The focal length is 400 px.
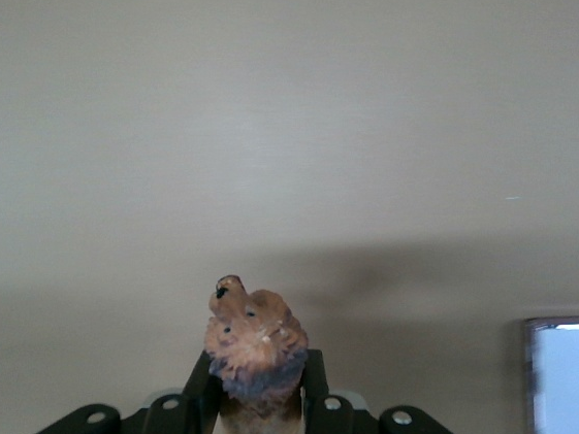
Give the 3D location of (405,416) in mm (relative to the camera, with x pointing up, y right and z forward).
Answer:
(-54, 31, 106)

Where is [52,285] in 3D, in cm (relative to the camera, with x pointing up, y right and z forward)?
(-5.0, -17.4, 28.9)

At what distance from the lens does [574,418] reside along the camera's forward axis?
0.255 metres

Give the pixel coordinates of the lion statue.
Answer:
(254, 339)

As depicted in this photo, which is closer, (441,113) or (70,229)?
(441,113)

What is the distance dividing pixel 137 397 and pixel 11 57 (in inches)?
10.26

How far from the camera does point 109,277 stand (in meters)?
0.285

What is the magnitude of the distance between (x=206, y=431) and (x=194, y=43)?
0.236 meters

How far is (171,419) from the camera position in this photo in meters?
0.109

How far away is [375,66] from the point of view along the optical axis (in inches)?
10.22

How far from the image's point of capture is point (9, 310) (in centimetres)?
29.4

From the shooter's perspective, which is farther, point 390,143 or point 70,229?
point 70,229

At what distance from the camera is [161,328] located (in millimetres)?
283

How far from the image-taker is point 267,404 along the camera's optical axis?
0.454 feet

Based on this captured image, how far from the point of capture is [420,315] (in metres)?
0.266

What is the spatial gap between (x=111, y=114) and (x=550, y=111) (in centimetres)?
28.9

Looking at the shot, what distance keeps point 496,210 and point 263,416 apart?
0.656ft
